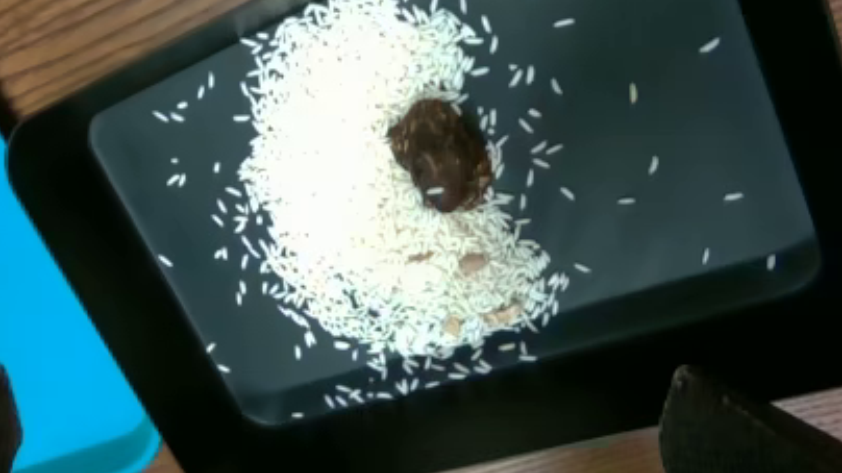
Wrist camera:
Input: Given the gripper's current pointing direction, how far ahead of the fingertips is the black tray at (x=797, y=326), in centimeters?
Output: Measured along the approach axis, the fingertips are short of the black tray at (x=797, y=326) by 11.9 centimeters.
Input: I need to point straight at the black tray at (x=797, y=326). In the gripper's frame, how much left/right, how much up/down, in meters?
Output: To line the gripper up with the black tray at (x=797, y=326) in its own frame, it should move 0.162 meters right and 0.083 meters down.
